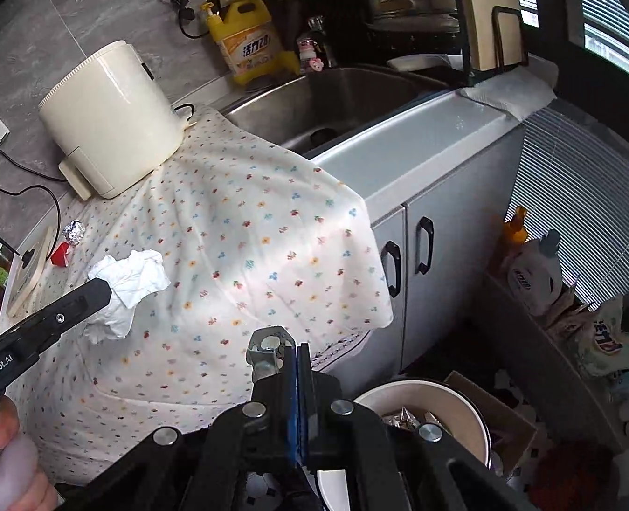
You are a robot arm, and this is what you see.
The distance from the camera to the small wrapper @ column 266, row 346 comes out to 13.0 cm.
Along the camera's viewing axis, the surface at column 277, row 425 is 7.0 cm out.
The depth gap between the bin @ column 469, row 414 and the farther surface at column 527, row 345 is 36.4 cm.
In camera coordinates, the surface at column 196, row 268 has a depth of 25.5 cm.
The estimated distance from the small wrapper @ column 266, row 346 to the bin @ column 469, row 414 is 34.2 cm.
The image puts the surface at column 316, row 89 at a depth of 56.4 cm.
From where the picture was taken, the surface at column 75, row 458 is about 22.4 cm away.
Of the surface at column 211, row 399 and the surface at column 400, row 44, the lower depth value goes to the surface at column 211, row 399.
